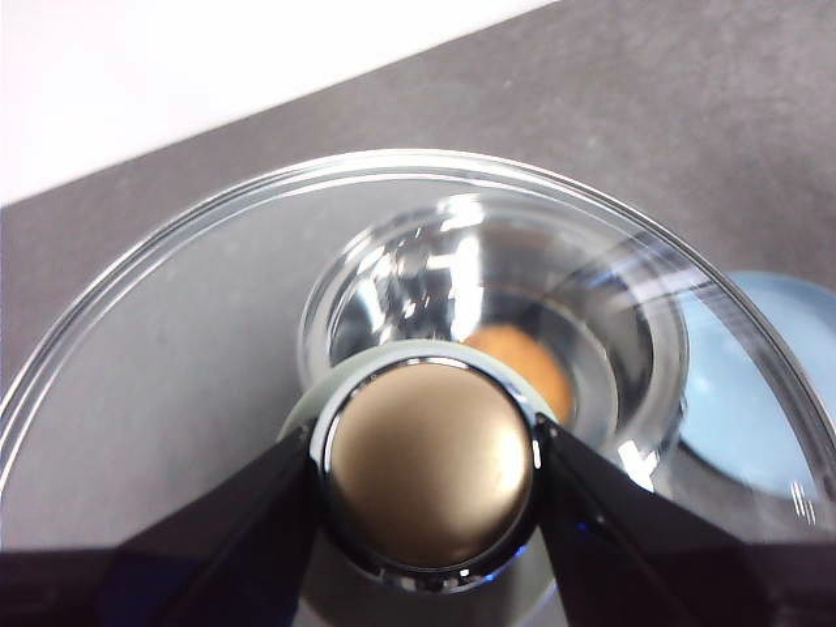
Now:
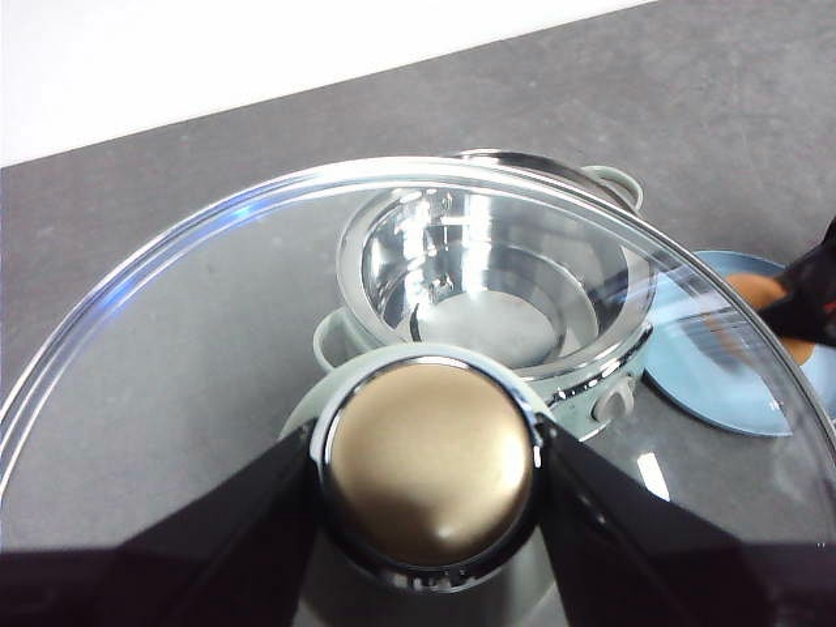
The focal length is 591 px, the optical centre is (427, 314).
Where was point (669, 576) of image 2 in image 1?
on the gripper
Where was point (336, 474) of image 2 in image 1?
moved
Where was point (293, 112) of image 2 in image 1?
[243, 142]
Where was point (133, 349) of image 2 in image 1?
[78, 456]
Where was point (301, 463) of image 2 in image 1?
on the gripper
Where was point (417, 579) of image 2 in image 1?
moved
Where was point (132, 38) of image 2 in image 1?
[47, 80]
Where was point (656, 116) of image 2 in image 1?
[649, 111]
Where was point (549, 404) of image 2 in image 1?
hidden
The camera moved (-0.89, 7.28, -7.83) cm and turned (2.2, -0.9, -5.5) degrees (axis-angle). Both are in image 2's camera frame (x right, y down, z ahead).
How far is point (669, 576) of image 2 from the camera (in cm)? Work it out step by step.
Same point in image 1: it moves with the camera, so can't triangulate
Depth by eye ≈ 7.0 cm
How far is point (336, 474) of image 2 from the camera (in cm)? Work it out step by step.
Same point in image 1: it moved, so can't triangulate
Depth by eye ≈ 10.6 cm
